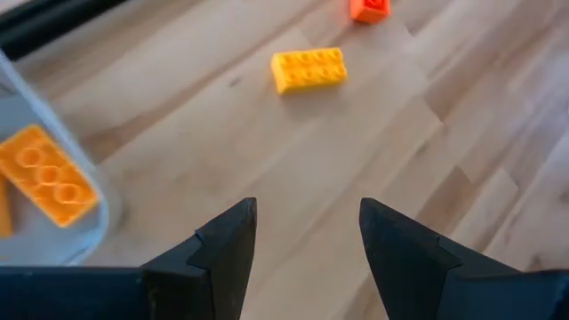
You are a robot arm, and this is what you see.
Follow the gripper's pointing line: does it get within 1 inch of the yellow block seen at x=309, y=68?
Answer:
no
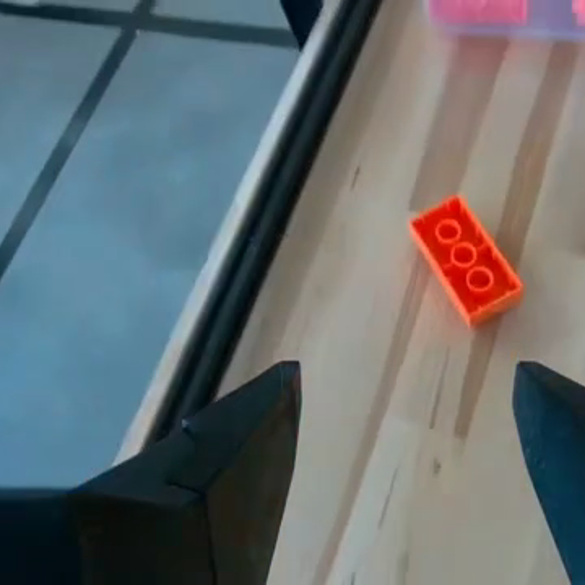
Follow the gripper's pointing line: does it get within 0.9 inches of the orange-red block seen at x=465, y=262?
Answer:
no
